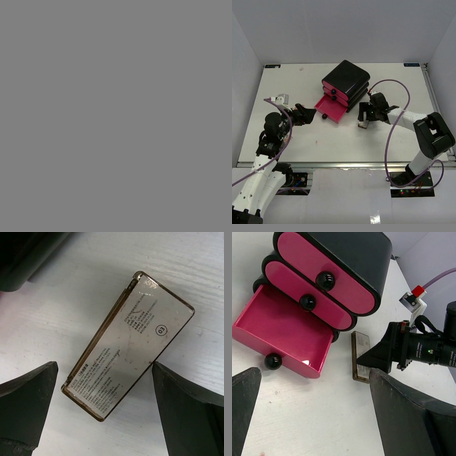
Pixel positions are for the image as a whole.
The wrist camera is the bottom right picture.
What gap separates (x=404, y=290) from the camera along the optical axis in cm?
81.4

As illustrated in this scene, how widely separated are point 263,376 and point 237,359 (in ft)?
0.170

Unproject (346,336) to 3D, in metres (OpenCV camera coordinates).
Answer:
(0.004, -0.018, 0.507)

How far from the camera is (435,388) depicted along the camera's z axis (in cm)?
65.5

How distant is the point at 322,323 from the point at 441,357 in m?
0.240

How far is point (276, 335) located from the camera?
380 millimetres

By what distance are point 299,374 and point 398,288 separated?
565mm

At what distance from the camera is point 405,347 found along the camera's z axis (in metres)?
0.390

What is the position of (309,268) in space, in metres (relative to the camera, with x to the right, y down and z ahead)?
(-0.053, -0.116, 0.306)

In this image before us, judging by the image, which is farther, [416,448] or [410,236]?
[410,236]

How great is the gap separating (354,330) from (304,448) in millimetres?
312

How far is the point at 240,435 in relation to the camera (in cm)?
10.9

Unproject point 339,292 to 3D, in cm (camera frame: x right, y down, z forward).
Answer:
(-0.7, -8.4, 32.7)

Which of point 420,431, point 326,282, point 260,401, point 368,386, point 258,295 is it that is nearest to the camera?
point 420,431

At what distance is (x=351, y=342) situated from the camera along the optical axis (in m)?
0.508

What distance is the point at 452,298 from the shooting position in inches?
31.75

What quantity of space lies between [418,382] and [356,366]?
0.247m

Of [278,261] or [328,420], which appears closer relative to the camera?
[278,261]

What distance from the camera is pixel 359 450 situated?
1.296 ft

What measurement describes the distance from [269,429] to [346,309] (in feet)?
0.782

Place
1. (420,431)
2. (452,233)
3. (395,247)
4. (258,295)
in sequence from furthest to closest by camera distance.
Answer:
1. (395,247)
2. (452,233)
3. (258,295)
4. (420,431)

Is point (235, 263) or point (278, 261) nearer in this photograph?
point (278, 261)

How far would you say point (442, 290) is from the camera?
829mm
